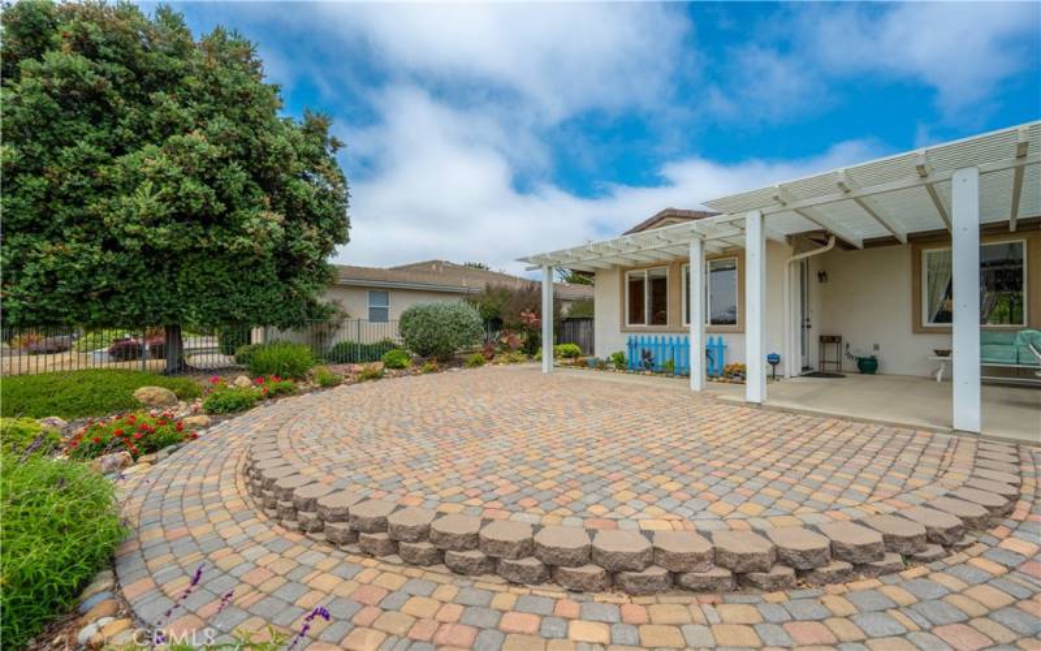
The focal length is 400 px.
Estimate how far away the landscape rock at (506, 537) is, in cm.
218.6
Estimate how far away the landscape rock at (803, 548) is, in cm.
209.0
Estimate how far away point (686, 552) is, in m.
2.072
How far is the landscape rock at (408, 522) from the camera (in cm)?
236.3
